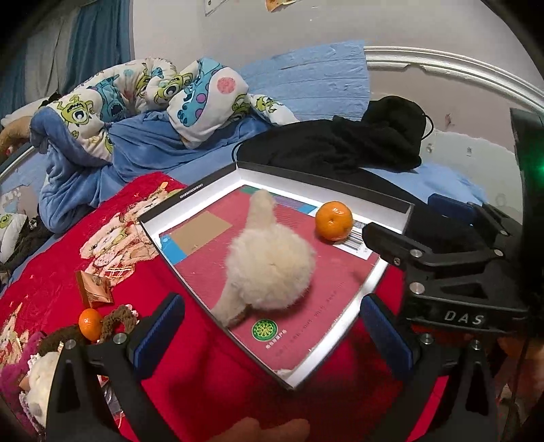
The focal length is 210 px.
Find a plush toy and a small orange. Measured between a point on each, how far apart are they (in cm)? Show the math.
Plush toy: pixel (271, 264), depth ≈ 12.3 cm
Small orange: pixel (333, 217), depth ≈ 19.7 cm
Gap across the image ≈ 6.9 cm
Depth gap = 19.7 − 12.3 = 7.4 cm
Total distance = √(gap across the image² + depth gap²) = √(6.9² + 7.4²) = 10.1 cm
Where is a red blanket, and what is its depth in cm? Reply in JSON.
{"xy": [204, 386], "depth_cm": 11.8}
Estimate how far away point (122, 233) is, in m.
0.339
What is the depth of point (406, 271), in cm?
8.9
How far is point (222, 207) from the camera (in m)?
0.312
